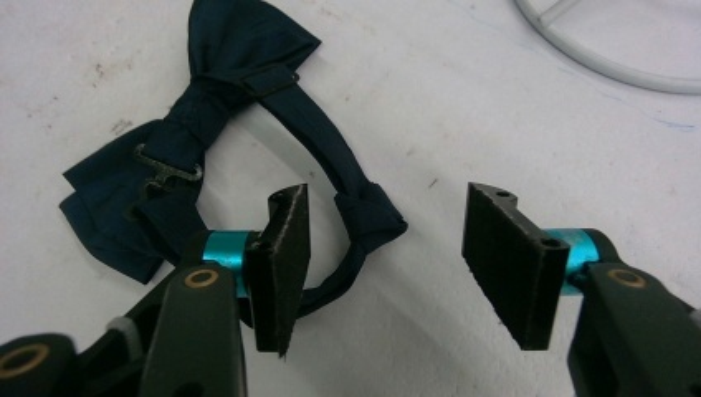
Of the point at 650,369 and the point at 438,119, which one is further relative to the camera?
the point at 438,119

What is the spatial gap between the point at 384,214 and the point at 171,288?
6.7cm

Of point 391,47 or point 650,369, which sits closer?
point 650,369

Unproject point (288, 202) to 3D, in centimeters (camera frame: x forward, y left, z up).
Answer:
(8.5, 1.5, -0.1)

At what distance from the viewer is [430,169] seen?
0.441 ft

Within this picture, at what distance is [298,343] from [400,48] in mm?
123

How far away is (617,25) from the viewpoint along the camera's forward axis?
153mm

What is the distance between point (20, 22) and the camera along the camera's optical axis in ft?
0.55

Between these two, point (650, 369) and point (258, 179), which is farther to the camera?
point (258, 179)

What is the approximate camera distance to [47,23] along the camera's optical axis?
0.544 ft

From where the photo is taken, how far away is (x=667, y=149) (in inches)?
5.25

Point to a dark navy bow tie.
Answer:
[177,156]

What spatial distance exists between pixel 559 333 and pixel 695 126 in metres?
0.10

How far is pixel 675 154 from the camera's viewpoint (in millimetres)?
132

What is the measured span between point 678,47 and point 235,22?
0.596 feet

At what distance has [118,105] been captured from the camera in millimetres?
149

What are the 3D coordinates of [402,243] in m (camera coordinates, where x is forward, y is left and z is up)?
(0.125, -0.018, -0.016)

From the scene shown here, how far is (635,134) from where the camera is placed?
136mm
